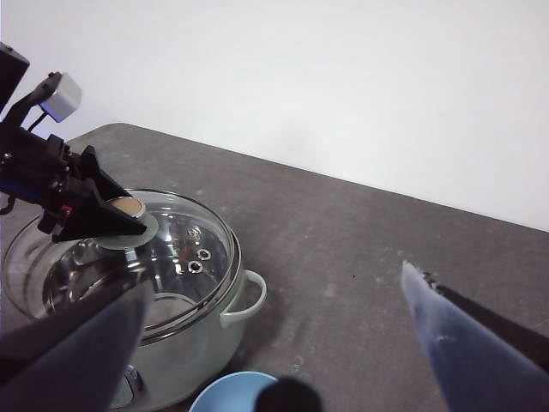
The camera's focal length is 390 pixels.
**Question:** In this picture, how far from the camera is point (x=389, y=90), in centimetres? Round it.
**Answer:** I'd say 72 cm.

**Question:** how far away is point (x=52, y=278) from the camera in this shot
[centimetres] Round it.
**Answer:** Looks like 44 cm.

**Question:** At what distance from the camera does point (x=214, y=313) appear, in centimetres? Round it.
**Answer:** It's about 40 cm away.

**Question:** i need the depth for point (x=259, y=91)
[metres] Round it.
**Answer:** Point (x=259, y=91) sits about 0.84 m away.

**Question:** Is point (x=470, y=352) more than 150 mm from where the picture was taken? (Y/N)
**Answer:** N.

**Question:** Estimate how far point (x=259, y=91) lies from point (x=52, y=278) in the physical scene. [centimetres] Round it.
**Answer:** I get 56 cm.

